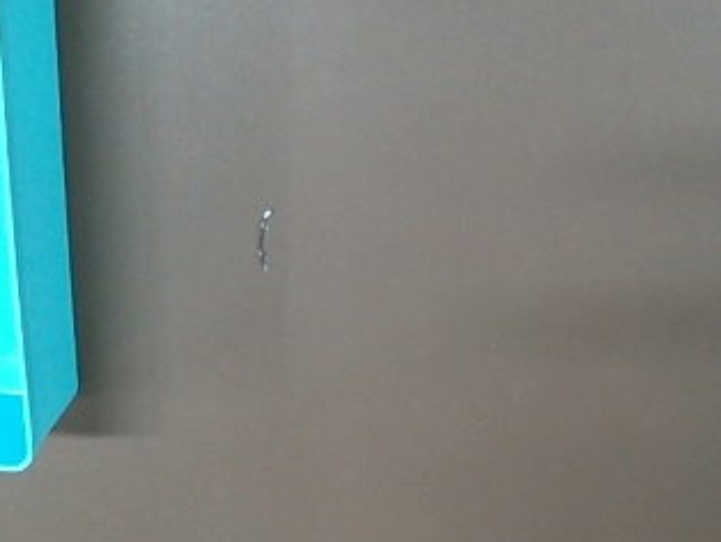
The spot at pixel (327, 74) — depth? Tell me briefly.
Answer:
About 590 millimeters from the camera.
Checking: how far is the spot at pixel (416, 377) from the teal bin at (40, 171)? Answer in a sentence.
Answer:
I'd say 288 millimeters.
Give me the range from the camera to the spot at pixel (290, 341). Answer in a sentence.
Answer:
It's about 638 millimeters away.
